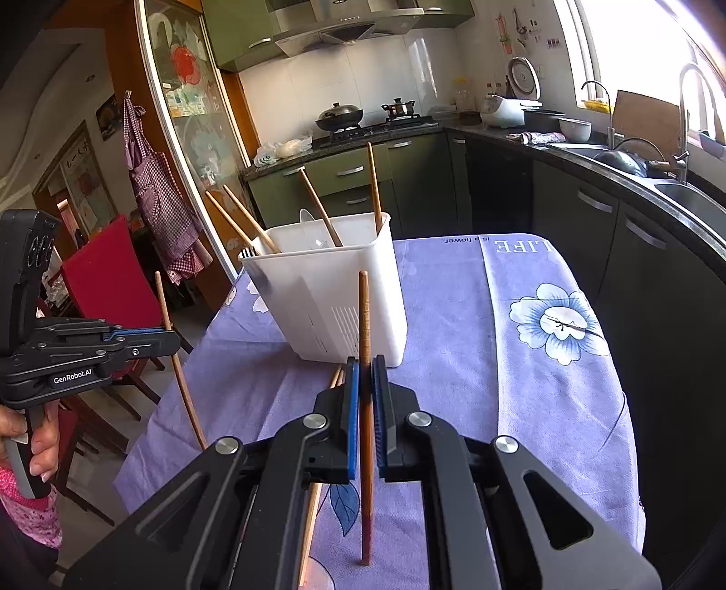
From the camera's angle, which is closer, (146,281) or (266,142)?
(146,281)

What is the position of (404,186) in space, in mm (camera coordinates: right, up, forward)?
(267, 699, 1614)

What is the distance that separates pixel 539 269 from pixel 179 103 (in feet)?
5.069

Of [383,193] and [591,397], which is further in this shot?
[383,193]

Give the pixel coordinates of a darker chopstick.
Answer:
[365,409]

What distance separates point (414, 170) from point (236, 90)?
4.723 ft

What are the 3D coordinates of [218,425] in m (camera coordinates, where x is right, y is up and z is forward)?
(-0.175, -0.154, 0.286)

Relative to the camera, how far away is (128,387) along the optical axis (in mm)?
1425

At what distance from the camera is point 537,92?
0.887 m

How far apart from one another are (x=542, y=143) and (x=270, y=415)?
3.494 feet

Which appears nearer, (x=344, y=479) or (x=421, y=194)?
(x=344, y=479)

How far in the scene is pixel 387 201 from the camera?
5.498 ft

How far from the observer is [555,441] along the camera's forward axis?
0.598ft

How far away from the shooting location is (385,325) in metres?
0.256

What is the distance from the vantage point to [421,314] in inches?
14.03

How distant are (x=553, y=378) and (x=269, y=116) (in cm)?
227.2

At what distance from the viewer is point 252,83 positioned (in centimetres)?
153.1

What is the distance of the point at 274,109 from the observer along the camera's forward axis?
1.682m
